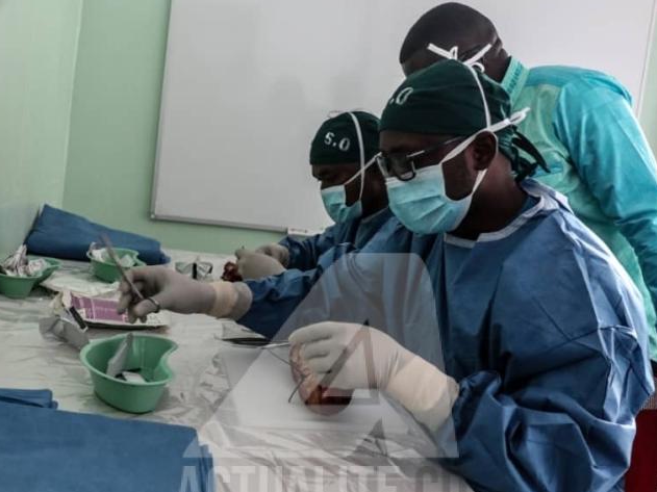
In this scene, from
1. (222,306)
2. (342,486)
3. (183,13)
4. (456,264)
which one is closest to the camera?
(342,486)

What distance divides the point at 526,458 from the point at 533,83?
1024 millimetres

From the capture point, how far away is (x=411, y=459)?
3.13 ft

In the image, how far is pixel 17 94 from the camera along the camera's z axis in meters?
1.69

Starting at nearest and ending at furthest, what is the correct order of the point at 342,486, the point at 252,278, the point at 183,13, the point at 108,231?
the point at 342,486 → the point at 252,278 → the point at 108,231 → the point at 183,13

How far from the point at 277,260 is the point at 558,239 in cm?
103

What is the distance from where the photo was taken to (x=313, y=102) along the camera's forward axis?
2694 millimetres

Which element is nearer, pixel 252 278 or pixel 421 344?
pixel 421 344

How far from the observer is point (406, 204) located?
1115 mm

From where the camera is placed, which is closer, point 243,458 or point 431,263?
point 243,458

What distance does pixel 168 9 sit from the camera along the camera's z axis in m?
2.57

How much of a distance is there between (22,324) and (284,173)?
1500mm

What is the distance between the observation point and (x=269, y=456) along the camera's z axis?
0.90 metres

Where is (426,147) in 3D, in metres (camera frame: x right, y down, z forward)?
(0.14, -0.14, 1.08)

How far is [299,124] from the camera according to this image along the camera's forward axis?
2.70 meters

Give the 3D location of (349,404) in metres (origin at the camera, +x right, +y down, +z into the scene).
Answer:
(0.03, 0.23, 1.09)

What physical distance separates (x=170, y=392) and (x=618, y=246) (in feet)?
3.45

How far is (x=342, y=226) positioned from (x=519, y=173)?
88cm

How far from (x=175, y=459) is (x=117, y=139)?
2009 millimetres

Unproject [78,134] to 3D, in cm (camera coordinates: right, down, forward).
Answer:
(-88, -39, 259)

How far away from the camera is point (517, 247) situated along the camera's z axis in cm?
102

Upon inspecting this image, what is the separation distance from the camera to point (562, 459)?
854 millimetres

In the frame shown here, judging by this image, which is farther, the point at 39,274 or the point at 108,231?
the point at 108,231
